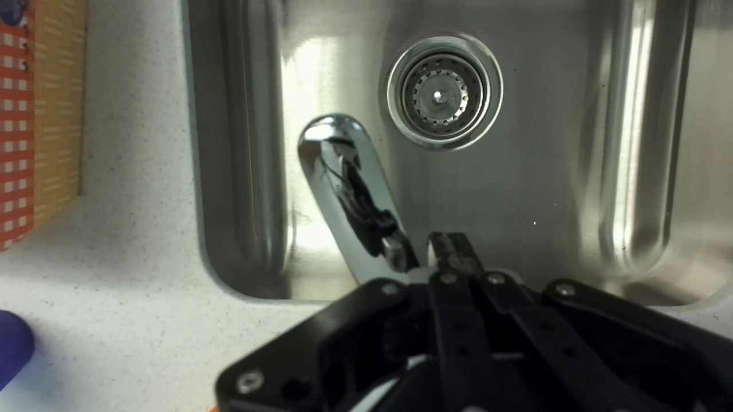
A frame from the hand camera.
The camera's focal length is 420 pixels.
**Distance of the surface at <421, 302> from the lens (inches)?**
around 4.9 inches

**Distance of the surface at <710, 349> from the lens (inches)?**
around 3.8 inches

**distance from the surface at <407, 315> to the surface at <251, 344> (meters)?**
around 0.226 meters

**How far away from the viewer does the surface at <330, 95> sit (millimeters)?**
around 425 millimeters

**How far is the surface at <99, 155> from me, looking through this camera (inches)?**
around 11.6 inches

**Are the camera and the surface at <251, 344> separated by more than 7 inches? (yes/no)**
yes

